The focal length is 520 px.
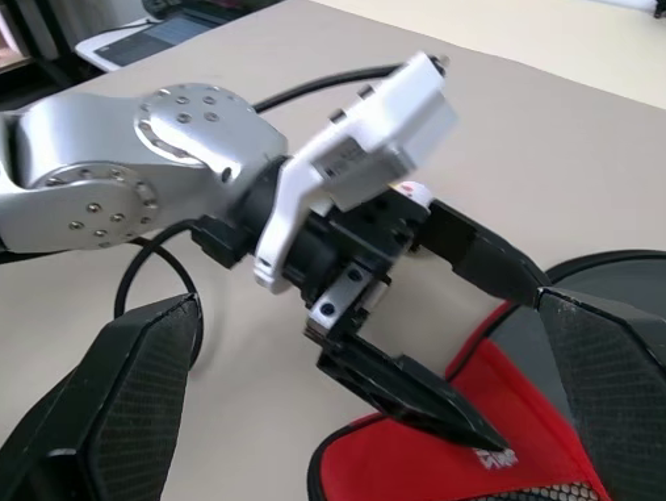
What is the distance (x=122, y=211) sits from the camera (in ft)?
0.733

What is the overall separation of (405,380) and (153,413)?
0.463ft

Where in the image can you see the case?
(423, 477)

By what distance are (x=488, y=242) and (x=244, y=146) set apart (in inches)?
4.63

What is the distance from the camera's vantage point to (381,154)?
17.6cm

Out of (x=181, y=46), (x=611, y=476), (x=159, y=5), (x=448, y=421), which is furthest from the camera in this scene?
(x=159, y=5)

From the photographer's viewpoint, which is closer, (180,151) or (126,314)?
(126,314)

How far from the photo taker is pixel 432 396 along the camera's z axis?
20.0cm

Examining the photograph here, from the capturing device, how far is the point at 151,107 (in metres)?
0.228

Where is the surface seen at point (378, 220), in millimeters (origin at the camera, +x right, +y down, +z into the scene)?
(19, -13, 218)

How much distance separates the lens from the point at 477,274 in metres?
0.248

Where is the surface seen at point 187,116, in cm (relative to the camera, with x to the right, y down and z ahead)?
(-6.5, -6.0, 23.1)

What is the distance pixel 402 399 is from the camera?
0.199 m

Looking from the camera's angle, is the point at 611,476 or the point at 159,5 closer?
the point at 611,476

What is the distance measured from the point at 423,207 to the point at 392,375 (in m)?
0.076

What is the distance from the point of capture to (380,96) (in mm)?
175

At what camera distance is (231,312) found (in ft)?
1.088

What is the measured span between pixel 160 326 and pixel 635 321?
0.074 m
